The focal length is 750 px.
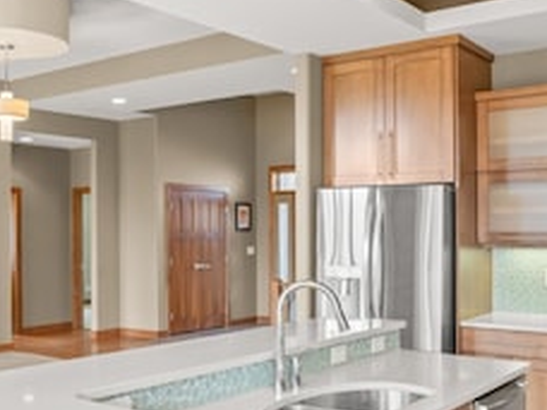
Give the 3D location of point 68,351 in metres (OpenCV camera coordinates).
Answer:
(-2.41, 1.71, 8.54)

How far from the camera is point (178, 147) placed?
9.62 m

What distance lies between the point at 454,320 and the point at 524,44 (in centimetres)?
189

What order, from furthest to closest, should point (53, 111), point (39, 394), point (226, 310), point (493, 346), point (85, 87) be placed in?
point (226, 310) > point (53, 111) > point (85, 87) > point (493, 346) > point (39, 394)

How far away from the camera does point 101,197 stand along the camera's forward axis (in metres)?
9.73

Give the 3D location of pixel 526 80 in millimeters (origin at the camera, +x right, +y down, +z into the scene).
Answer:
(1694, -835, 5347)

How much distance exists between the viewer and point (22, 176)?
33.7 ft

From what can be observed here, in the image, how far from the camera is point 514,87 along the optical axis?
213 inches

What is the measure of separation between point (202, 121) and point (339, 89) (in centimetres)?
477

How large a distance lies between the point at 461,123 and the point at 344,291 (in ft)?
4.37

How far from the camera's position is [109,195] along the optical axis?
9807 mm

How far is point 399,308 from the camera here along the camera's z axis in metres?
4.98

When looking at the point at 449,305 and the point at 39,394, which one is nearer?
the point at 39,394

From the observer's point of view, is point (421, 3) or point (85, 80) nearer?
point (421, 3)

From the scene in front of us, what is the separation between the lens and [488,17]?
4665 mm

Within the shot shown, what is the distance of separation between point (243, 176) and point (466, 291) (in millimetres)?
5978

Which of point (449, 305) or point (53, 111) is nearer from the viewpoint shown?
point (449, 305)

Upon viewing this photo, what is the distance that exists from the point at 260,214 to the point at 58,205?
2921mm

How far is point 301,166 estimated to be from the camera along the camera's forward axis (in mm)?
5421

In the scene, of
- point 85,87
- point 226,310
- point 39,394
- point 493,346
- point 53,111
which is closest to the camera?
point 39,394

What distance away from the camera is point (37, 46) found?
5.77m

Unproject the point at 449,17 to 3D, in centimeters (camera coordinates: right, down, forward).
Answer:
(106, -114, 482)

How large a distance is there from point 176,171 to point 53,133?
1.60 metres
